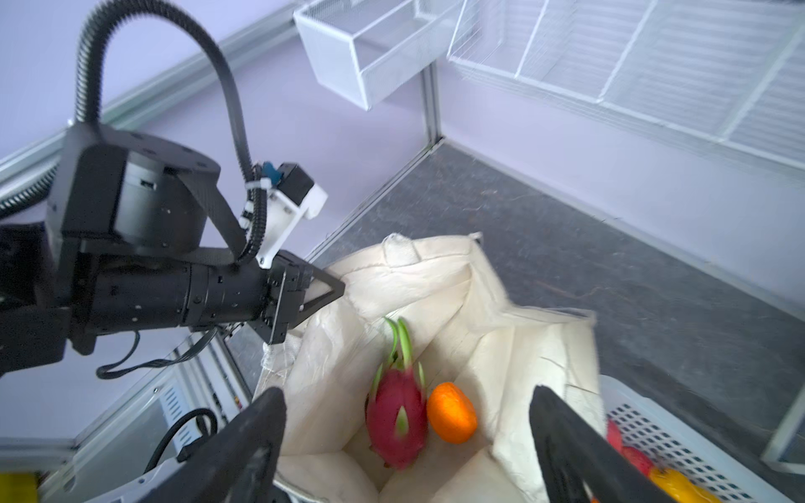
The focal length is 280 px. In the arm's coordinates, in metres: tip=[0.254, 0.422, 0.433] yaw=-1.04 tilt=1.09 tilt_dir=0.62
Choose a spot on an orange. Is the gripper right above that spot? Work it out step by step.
Orange: at (451, 418)
Where the gripper would land: (451, 442)
Offset right in the image ≈ 0.004 m
Offset up in the image ≈ 0.026 m
Image right, in the arm's axes = (cos(yaw), sin(yaw)) = (cos(-1.04), sin(-1.04)) = (0.506, -0.862)
Image up, in the arm's axes = (-sin(yaw), cos(yaw)) = (0.862, 0.506)
Move = offset right × image right + offset up × image up = 0.004 × (0.506, -0.862) + 0.026 × (0.862, 0.506) = (0.024, 0.010) m
New position = tip + move = (0.254, 0.422) + (0.024, 0.010) = (0.278, 0.432) m
Length of the move = √(0.024² + 0.010²) = 0.026 m
Lined up (within 0.02 m)? 0.026 ≥ 0.02, so no
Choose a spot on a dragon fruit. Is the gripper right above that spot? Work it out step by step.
Dragon fruit: at (397, 418)
Where the gripper would land: (451, 442)
Offset right in the image ≈ -0.068 m
Offset up in the image ≈ 0.026 m
Image right, in the arm's axes = (cos(yaw), sin(yaw)) = (cos(-1.04), sin(-1.04)) = (0.506, -0.862)
Image up, in the arm's axes = (-sin(yaw), cos(yaw)) = (0.862, 0.506)
Move = offset right × image right + offset up × image up = -0.068 × (0.506, -0.862) + 0.026 × (0.862, 0.506) = (-0.012, 0.072) m
New position = tip + move = (0.254, 0.422) + (-0.012, 0.072) = (0.242, 0.494) m
Length of the move = √((-0.012)² + 0.072²) = 0.073 m
Lined up (within 0.02 m)? 0.073 ≥ 0.02, so no
